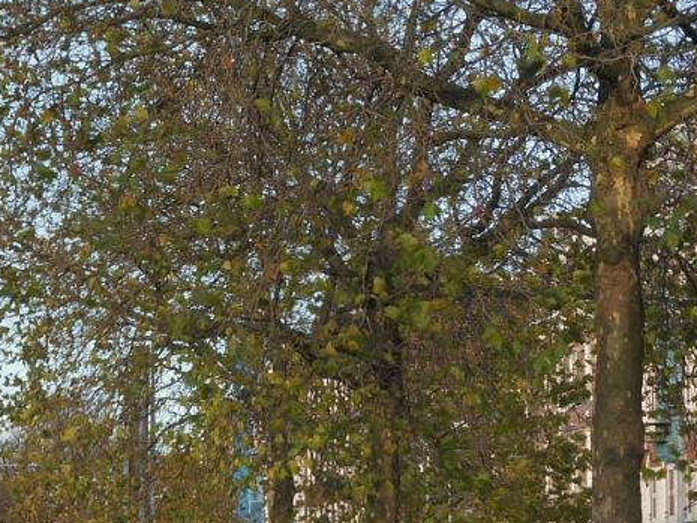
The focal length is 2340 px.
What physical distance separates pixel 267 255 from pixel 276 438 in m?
4.39

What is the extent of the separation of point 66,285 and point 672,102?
9553 millimetres

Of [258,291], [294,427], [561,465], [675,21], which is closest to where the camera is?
[675,21]

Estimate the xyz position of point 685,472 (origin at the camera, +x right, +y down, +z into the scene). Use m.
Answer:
(4.30, 2.70, 30.13)

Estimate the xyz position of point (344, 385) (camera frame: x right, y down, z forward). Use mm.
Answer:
(-57, 1630, 30720)

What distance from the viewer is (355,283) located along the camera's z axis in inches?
851

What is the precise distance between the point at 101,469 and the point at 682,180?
1086 centimetres

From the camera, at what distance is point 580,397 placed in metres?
24.3

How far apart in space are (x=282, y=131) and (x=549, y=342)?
15.8 feet

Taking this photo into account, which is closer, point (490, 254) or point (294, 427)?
point (490, 254)

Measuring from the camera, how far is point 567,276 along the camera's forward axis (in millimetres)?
23304

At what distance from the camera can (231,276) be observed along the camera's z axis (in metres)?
21.7

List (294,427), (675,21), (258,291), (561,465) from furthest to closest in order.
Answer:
(561,465)
(294,427)
(258,291)
(675,21)

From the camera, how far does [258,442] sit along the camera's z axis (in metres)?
27.5

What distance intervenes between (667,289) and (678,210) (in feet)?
20.3

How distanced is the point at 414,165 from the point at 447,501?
15.2 metres

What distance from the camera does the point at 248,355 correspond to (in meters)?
21.8

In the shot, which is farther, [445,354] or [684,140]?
[445,354]

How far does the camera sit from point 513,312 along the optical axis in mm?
26933

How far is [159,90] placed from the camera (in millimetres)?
21499

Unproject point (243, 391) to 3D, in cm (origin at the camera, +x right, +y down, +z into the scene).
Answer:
(-114, 142, 2549)

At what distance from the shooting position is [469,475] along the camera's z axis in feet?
96.3

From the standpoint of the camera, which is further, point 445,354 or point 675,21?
point 445,354
